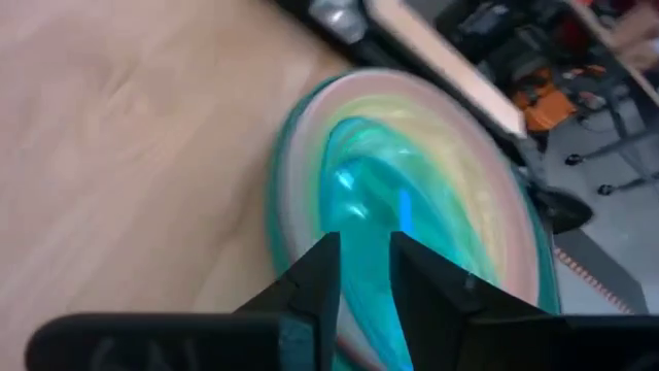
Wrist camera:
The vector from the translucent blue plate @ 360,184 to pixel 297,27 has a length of 184 millimetres.
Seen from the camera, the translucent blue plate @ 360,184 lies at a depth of 195 millimetres.
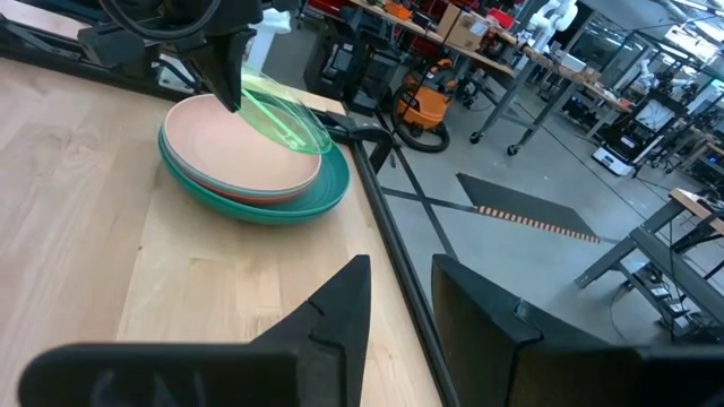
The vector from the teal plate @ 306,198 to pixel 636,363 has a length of 455 millimetres.
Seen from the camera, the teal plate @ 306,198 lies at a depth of 479 millimetres.
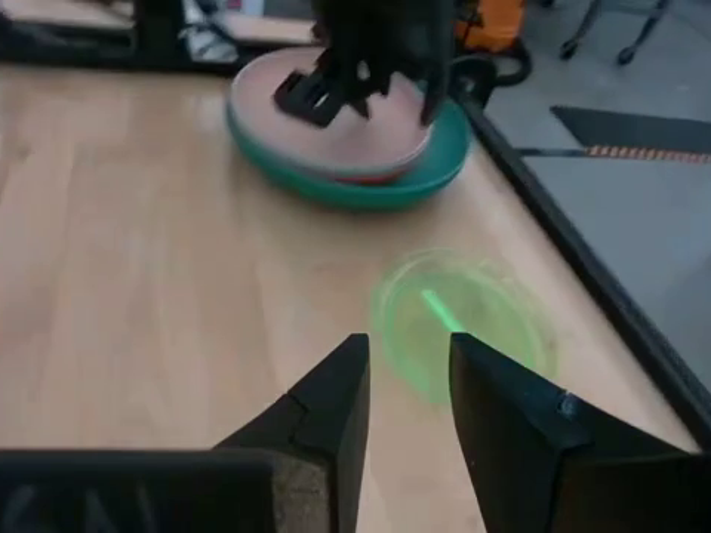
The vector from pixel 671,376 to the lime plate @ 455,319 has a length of 180 millimetres.
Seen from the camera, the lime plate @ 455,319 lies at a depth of 393 millimetres.
